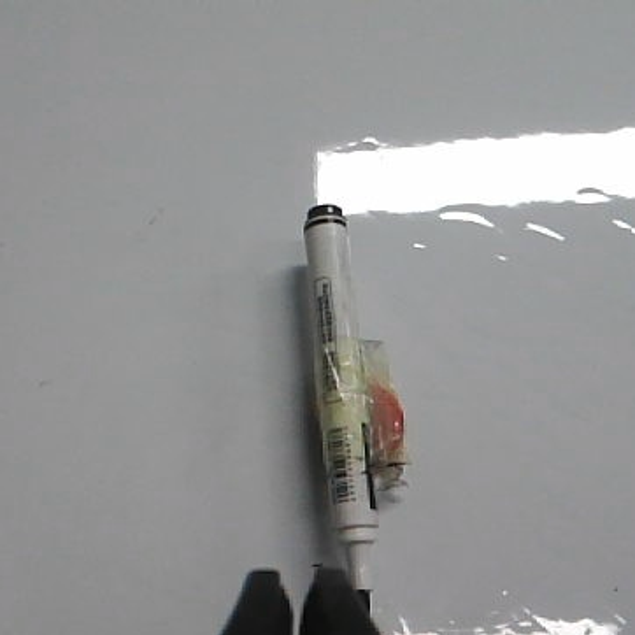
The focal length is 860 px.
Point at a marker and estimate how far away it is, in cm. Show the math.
Pixel: (339, 369)
Endpoints: (317, 408), (369, 403)
Size in the image = √((369 - 317)² + (408 - 403)²) = 52 px
Real size ≈ 1.7 cm
Distance = focal length × real size / size in the image = 860 × 1.7 / 52 = 28.1 cm
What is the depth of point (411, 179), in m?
0.329
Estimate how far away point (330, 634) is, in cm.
9.4
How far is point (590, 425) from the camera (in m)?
0.303
